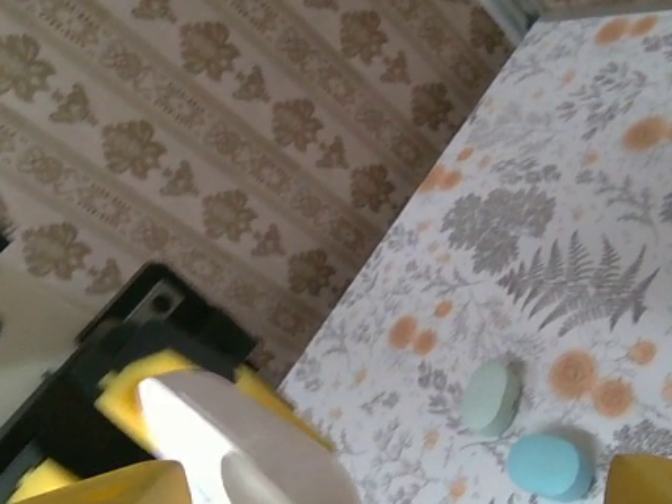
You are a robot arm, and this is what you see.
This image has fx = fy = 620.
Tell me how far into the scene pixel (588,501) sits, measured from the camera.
About 40.0 centimetres.

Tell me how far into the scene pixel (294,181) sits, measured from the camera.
About 79.4 centimetres.

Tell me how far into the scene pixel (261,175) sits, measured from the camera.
About 77.5 centimetres.

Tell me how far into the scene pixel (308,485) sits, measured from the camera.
About 12.0 centimetres.

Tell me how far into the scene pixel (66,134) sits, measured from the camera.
About 68.1 centimetres.

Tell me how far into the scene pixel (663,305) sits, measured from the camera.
About 43.4 centimetres.

